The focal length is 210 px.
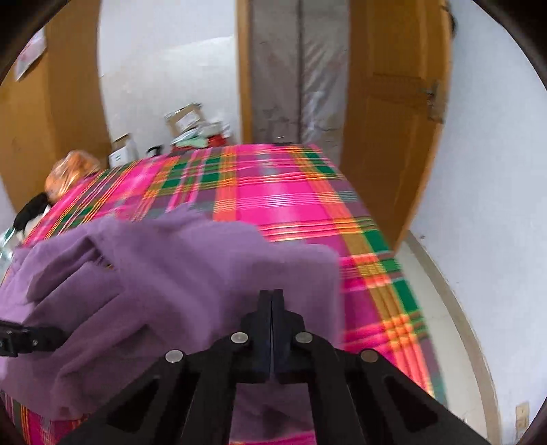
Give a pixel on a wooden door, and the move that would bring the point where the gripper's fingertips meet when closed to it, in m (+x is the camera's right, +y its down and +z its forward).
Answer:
[393,120], offset (0.641, -0.652, 0.696)

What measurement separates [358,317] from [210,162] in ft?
1.243

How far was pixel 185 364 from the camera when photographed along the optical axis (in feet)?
0.199

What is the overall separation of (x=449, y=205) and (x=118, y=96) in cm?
207.4

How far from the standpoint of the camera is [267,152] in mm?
424

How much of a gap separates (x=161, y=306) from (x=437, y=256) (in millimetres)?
1272

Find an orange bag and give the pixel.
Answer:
[72, 171]

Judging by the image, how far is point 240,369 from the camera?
0.206ft

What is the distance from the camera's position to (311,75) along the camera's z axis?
120.7 centimetres

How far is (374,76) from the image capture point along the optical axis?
2.831ft

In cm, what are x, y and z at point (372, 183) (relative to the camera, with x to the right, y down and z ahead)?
(64.3, -34.7, 118.4)

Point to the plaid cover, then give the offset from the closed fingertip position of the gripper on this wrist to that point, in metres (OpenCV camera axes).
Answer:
[291,199], offset (0.027, -0.091, 0.155)

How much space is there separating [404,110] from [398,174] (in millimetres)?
339

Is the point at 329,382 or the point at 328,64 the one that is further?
the point at 328,64

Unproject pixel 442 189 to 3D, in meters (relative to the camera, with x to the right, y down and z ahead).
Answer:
(0.916, -0.262, 0.810)

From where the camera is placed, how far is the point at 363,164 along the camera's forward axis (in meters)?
1.259

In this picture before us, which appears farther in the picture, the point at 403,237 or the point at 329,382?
the point at 403,237

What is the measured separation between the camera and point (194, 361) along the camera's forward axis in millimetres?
65

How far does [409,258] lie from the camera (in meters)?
1.073

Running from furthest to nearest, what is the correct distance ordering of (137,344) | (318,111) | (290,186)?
(318,111) > (290,186) > (137,344)
